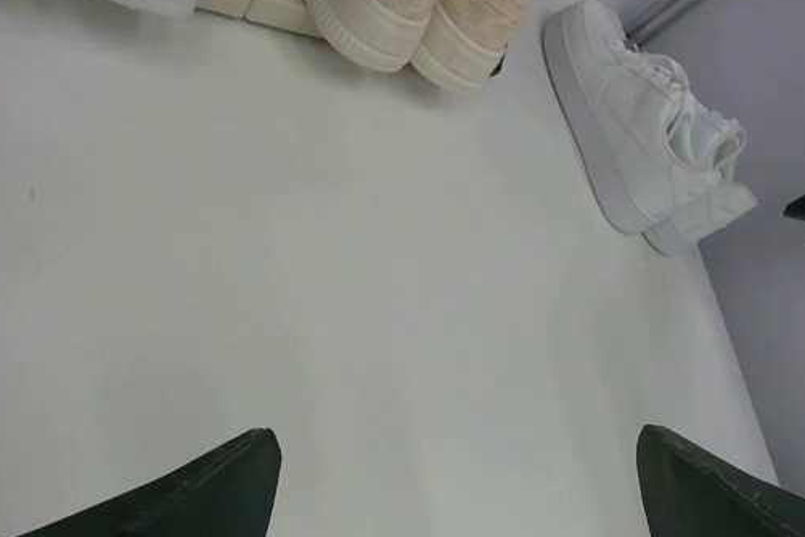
Query: Range to the ribbed sole located at (449, 57)? Roughly is fine. Reply in plain English.
Result: The camera is 47 cm from the ribbed sole located at (449, 57).
